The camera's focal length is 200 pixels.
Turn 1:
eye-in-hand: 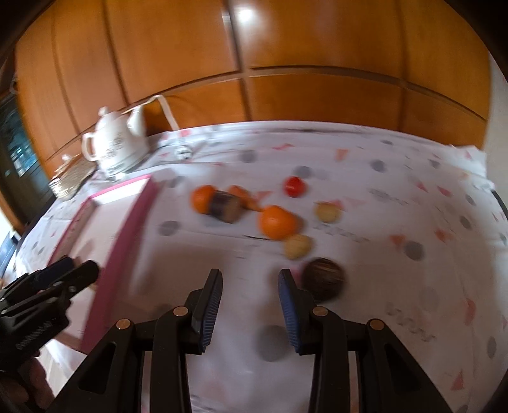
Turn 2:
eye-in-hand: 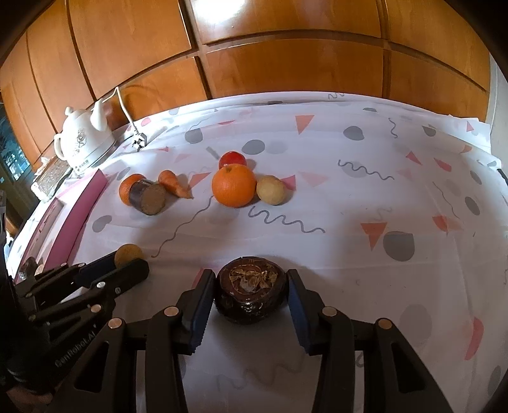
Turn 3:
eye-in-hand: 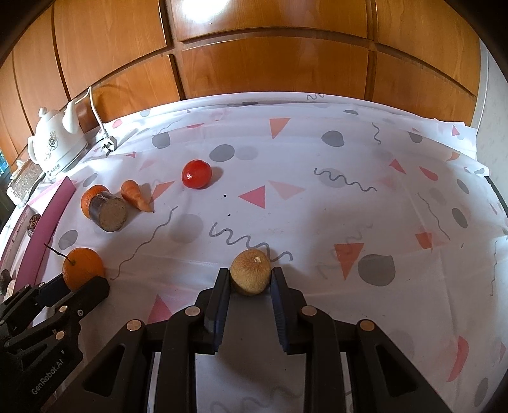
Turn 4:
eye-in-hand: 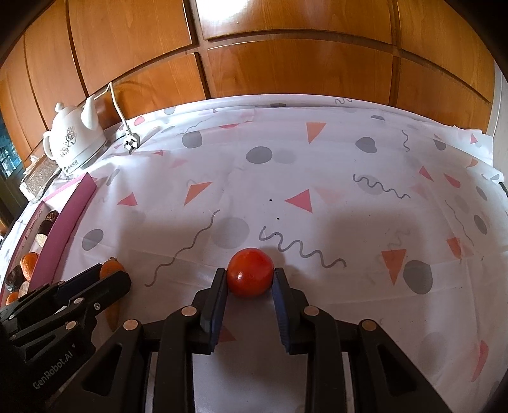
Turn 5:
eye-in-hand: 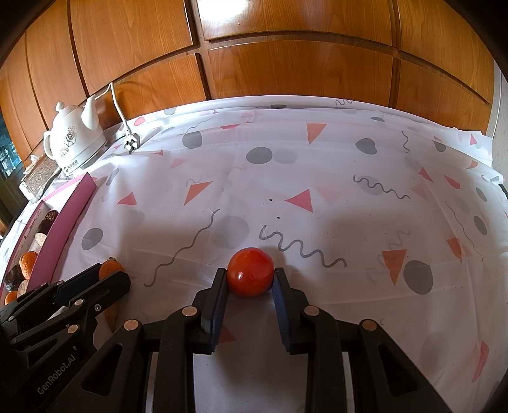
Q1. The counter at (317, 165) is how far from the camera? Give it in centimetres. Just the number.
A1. 19.8

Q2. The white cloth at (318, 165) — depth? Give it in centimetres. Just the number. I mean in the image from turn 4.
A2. 19.7

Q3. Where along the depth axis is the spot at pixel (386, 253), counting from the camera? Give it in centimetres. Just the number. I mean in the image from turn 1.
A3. 17.4

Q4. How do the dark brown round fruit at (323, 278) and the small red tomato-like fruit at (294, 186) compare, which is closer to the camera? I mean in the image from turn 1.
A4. dark brown round fruit

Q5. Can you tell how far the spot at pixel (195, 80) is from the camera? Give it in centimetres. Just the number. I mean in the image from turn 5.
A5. 31.5

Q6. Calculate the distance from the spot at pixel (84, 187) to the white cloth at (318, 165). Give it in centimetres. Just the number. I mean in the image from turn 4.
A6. 31.6

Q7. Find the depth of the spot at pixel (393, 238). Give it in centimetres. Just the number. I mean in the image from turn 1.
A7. 18.5

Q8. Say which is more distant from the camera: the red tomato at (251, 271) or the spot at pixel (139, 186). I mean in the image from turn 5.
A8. spot at pixel (139, 186)

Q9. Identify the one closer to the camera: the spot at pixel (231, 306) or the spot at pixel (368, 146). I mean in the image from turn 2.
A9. spot at pixel (231, 306)

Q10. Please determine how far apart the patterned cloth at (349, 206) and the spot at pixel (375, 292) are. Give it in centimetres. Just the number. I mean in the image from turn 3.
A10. 7.9

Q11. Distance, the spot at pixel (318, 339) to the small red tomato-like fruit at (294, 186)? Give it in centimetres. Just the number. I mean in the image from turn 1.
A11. 20.9

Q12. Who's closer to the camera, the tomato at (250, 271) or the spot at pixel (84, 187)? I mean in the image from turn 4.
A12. tomato at (250, 271)

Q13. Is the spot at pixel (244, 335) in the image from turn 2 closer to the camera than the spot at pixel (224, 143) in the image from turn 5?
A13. Yep.

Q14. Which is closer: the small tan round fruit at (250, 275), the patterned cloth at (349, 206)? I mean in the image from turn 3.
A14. small tan round fruit

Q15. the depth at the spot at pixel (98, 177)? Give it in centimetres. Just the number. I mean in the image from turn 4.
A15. 25.2

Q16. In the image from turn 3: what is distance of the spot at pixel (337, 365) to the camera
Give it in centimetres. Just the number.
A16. 4.6

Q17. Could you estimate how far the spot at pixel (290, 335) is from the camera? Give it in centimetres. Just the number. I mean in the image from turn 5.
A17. 6.8

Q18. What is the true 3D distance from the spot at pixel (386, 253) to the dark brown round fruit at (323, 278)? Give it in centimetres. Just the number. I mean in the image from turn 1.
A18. 9.3

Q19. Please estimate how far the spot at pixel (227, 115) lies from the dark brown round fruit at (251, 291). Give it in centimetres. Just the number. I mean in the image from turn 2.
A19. 32.5

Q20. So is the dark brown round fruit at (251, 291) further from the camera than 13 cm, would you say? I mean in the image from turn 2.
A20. Nope.

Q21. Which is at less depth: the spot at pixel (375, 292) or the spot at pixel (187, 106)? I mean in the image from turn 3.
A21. spot at pixel (375, 292)

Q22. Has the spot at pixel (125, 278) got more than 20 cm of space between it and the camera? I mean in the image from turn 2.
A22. Nope.

